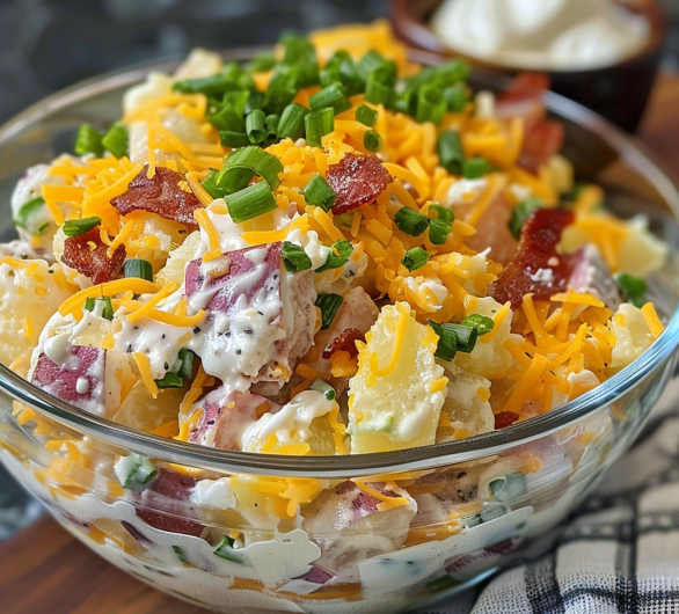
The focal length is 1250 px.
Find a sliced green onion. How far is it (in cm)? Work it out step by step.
Position in the image: (250, 202)
Edges: (228, 211), (272, 194)
Span in the image = sqrt((272 - 228)^2 + (211 - 194)^2) = 47 px
Actual span ≈ 1.3 cm
Depth = focal length * actual span / span in the image = 1250 * 1.3 / 47 = 34.6 cm
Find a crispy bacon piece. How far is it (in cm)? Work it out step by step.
Position in the image: (537, 260)
Edges: (513, 306), (562, 211)
Span in the image = sqrt((562 - 513)^2 + (306 - 211)^2) = 107 px
Actual span ≈ 3.2 cm
Depth = focal length * actual span / span in the image = 1250 * 3.2 / 107 = 37.4 cm
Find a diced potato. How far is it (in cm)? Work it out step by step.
Position in the image: (395, 385)
Edges: (386, 450), (407, 305)
Span in the image = sqrt((407 - 386)^2 + (450 - 305)^2) = 147 px
Actual span ≈ 3.7 cm
Depth = focal length * actual span / span in the image = 1250 * 3.7 / 147 = 31.5 cm
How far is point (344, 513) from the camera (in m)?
0.311
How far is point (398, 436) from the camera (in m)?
0.309
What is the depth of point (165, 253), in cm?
34.3
